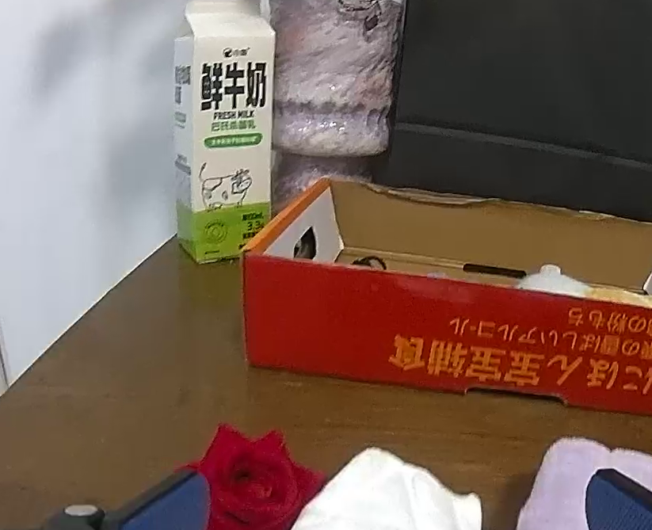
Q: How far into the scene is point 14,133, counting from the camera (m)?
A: about 0.685 m
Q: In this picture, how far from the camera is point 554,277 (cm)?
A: about 39.0 cm
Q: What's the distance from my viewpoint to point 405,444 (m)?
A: about 0.283 m
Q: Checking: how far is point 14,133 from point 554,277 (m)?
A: about 0.665 m
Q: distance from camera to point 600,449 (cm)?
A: about 21.5 cm
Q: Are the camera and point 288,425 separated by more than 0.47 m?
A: no
